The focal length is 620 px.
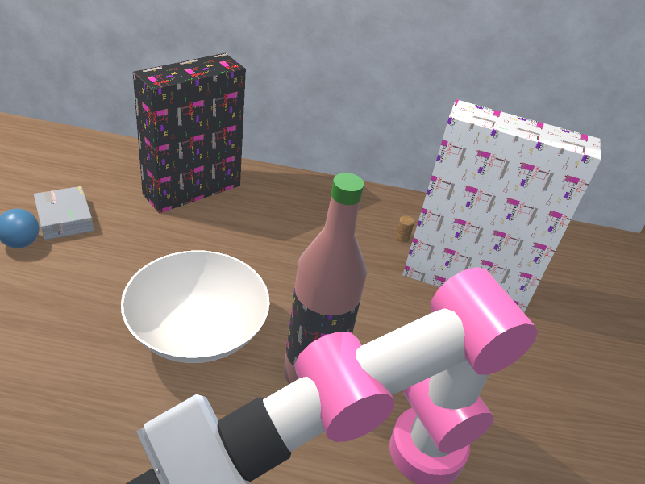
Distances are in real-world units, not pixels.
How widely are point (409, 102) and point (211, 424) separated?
78.6cm

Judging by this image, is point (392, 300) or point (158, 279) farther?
point (392, 300)

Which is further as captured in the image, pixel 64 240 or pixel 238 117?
pixel 238 117

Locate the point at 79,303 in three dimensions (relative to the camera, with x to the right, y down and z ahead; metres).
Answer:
(-0.327, 0.083, 0.834)

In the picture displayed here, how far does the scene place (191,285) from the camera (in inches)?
33.83

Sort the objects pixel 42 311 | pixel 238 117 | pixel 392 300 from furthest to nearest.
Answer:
pixel 238 117
pixel 392 300
pixel 42 311

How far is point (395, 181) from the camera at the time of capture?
4.179ft

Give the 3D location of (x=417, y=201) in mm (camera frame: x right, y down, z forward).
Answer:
(169, -73, 1107)

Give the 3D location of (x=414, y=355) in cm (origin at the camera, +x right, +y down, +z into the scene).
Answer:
(8.1, 10.0, 54.7)

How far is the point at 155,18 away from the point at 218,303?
0.581 meters

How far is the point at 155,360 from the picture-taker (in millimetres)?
781

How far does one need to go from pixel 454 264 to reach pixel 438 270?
0.028 m

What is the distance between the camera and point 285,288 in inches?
35.59

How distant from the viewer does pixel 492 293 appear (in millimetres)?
556

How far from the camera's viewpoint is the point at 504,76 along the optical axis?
1.099 metres

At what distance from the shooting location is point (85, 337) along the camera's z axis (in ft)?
2.604

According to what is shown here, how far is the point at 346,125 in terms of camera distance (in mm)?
1208

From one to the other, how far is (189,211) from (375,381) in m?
0.560

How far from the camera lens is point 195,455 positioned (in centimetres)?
53.8

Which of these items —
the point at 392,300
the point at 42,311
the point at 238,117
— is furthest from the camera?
the point at 238,117

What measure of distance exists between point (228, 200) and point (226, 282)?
0.728 ft

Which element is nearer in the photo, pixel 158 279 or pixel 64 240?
pixel 158 279

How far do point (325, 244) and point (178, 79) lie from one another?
39.4 cm
